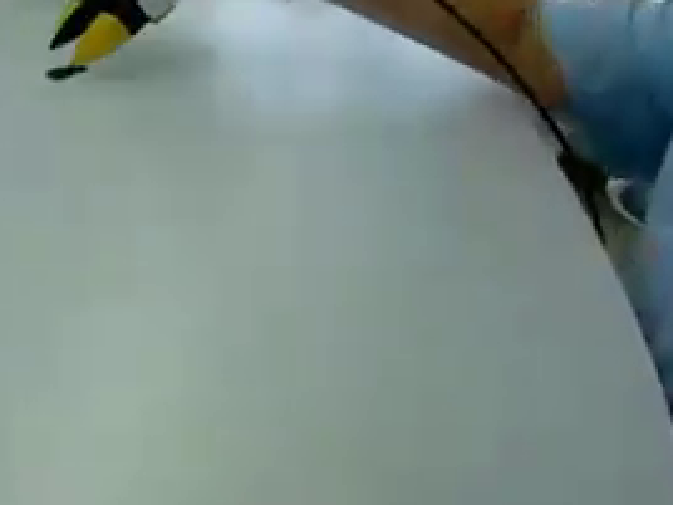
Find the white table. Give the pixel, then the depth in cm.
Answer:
(1,332), 15.6 cm

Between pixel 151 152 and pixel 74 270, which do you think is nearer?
pixel 74 270

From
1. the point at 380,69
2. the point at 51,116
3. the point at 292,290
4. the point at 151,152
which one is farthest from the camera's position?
the point at 380,69

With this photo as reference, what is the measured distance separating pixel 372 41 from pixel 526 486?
0.504 metres

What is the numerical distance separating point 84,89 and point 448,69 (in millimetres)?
343

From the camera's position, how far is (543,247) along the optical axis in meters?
0.263

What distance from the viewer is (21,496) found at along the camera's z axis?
4.42 inches

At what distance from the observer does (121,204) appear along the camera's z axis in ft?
0.748

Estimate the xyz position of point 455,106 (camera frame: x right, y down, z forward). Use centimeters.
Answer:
(9.9, -11.7, 41.2)

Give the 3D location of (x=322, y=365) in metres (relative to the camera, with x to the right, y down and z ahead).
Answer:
(-0.004, 0.037, 0.172)

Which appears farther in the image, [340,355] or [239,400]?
[340,355]

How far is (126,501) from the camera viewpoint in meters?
0.120

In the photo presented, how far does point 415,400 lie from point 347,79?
317mm

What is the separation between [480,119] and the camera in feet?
1.315

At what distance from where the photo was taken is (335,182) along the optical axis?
0.273 m

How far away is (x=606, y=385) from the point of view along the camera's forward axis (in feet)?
0.629

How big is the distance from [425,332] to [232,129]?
0.179m

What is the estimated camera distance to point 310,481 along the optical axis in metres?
0.137
